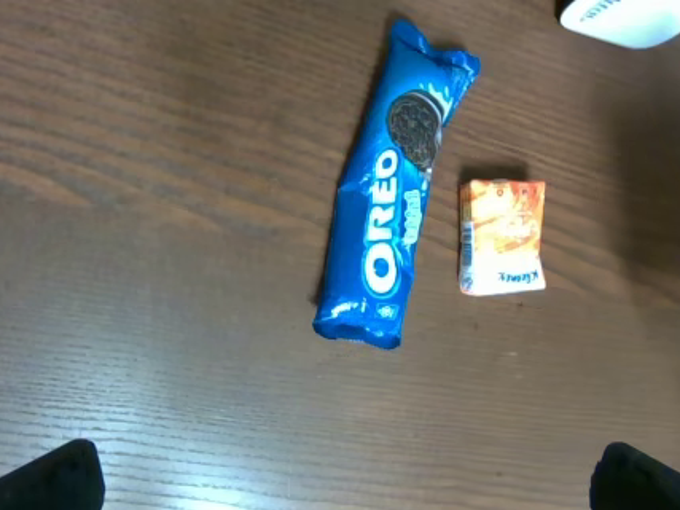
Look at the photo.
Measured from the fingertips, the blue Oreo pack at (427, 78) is 27.1 cm away.
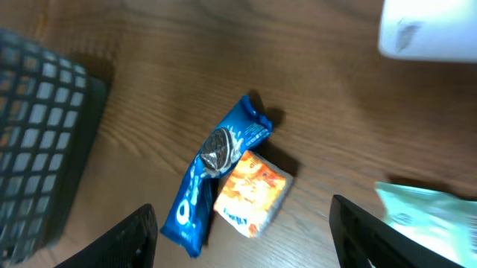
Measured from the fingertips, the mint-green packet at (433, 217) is 15.5 cm away.
